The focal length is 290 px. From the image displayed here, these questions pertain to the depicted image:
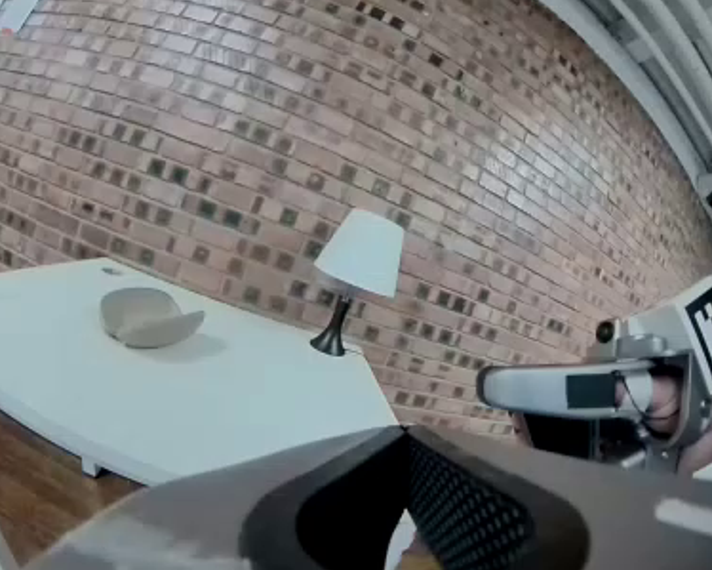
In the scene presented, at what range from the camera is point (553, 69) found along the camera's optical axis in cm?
82.1

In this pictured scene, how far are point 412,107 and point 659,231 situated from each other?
149.2cm

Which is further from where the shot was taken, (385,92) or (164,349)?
(385,92)

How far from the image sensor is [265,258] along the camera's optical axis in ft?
2.603

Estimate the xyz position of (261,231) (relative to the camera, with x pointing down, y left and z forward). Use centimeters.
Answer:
(-14.6, 26.3, 78.1)

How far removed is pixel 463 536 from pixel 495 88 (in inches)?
45.39

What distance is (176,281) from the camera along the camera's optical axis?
765 mm

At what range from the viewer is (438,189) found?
2.741 feet

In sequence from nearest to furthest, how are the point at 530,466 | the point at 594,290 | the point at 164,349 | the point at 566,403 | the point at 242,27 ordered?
the point at 530,466 < the point at 566,403 < the point at 164,349 < the point at 242,27 < the point at 594,290

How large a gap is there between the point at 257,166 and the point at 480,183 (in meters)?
0.687

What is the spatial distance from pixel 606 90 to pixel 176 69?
5.584ft

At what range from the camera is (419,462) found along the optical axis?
0.095m

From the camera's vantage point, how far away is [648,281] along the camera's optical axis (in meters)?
1.061

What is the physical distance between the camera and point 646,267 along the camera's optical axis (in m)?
1.044

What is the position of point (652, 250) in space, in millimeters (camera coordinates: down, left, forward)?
(-175, -1532, 1037)

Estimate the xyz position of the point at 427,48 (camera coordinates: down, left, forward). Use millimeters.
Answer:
(-774, -212, 755)

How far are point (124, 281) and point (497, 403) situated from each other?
2.666 ft

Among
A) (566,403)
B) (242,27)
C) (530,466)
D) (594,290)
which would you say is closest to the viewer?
(530,466)

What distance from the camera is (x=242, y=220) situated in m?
0.769

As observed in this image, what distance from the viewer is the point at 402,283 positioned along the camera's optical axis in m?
0.864

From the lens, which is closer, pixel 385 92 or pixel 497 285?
pixel 385 92

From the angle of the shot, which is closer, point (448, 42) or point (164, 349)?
point (164, 349)

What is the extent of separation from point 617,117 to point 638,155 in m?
0.233
